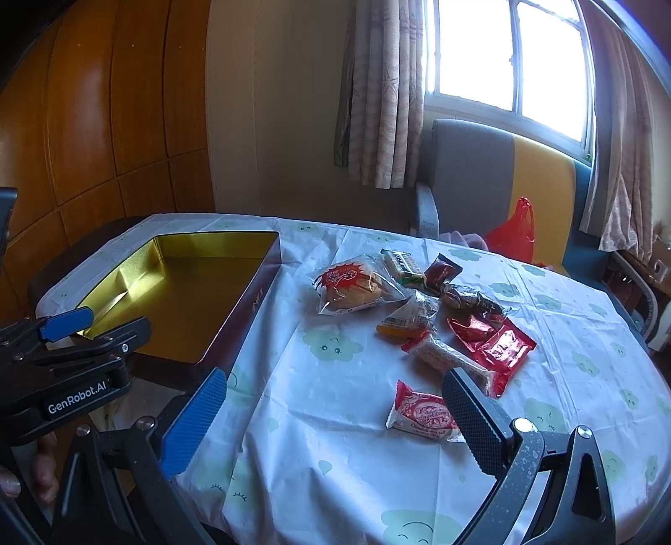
Depth of pixel [139, 257] from the viewer?
About 15.0 inches
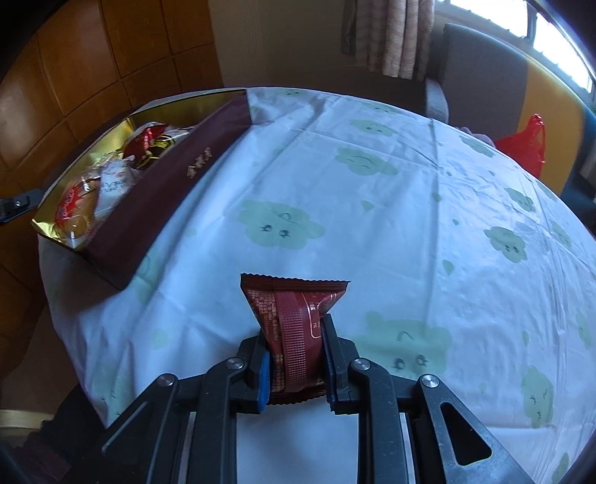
Depth of pixel [327, 228] from the viewer?
About 6.8 inches
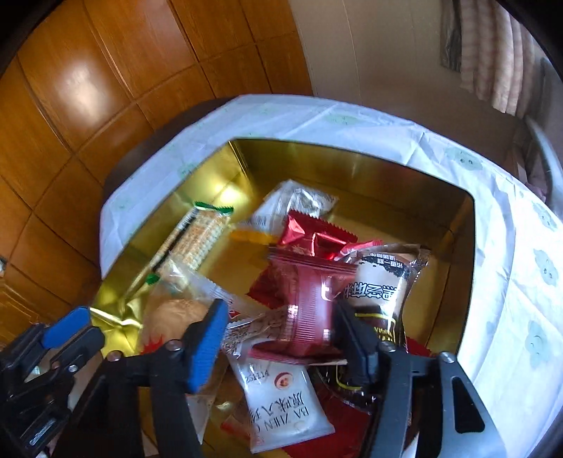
Depth of pixel [357, 111] from the viewer?
About 12.6 inches
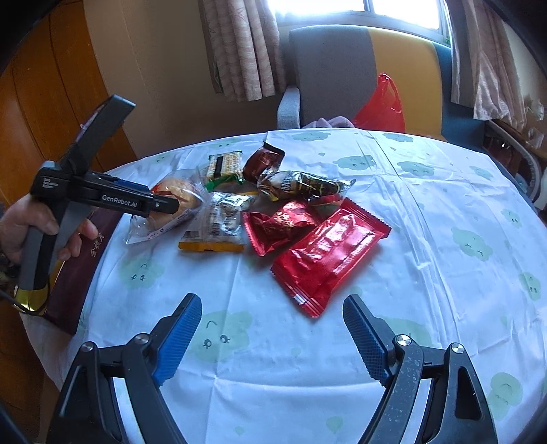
Depth of pixel [227, 413] from the viewer?
About 4.3 inches
